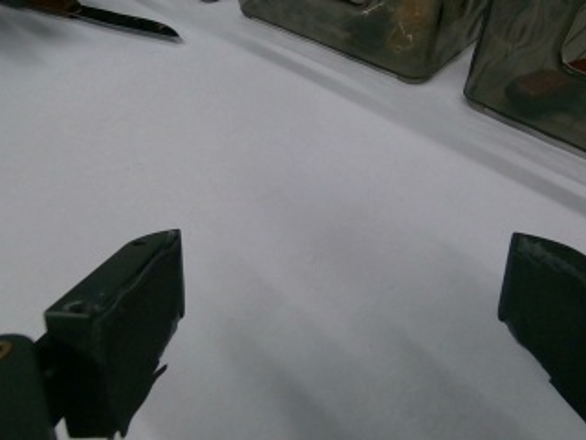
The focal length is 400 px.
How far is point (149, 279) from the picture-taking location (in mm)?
75

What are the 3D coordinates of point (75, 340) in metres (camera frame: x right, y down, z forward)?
(-0.033, 0.018, 0.060)

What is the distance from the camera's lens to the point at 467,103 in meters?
0.192

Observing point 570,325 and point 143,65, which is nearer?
point 570,325

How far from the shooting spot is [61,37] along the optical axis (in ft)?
0.936

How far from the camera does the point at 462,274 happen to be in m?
0.136

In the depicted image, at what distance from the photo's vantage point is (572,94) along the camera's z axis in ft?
0.500

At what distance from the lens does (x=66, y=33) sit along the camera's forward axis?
0.948 ft

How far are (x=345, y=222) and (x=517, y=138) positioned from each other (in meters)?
0.089

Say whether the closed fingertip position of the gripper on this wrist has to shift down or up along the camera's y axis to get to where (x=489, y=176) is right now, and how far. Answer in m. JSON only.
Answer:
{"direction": "up", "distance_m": 0.024}

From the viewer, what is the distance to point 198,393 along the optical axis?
122 millimetres

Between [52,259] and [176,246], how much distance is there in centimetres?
10.3

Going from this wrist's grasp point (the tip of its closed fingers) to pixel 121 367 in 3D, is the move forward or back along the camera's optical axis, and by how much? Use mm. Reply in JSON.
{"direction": "back", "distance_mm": 46}

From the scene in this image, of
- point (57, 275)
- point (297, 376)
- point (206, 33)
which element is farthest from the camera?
point (206, 33)

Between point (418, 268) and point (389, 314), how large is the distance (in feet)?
0.069

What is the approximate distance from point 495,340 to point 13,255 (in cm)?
18.4

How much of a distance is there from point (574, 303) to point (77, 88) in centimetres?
26.5

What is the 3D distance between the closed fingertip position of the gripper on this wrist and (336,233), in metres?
0.041

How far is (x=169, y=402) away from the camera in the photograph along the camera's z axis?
0.398 ft

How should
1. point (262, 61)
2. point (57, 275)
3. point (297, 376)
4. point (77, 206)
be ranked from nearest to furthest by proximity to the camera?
point (297, 376)
point (57, 275)
point (77, 206)
point (262, 61)

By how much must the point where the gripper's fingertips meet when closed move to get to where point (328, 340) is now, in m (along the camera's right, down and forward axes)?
(0.000, 0.032, 0.015)

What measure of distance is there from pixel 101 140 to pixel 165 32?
10.4 cm

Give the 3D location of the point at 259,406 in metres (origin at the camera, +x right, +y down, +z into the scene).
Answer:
(-0.010, 0.055, 0.118)

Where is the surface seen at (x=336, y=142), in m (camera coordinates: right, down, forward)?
(0.020, -0.036, 0.185)

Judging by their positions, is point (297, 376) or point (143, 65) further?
point (143, 65)

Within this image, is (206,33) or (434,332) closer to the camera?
(434,332)

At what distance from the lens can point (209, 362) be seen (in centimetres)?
12.7
